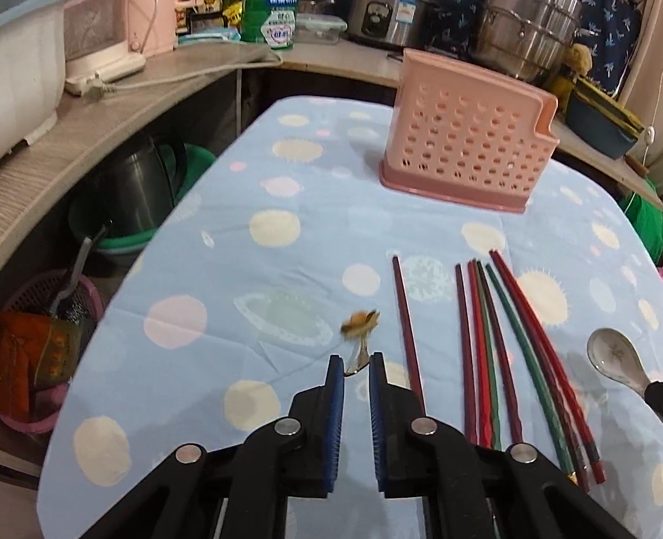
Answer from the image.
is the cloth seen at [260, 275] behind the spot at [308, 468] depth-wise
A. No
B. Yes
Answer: B.
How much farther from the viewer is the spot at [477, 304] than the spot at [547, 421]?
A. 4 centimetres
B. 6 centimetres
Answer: B.
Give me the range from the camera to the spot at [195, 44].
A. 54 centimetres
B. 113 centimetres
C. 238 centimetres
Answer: A.
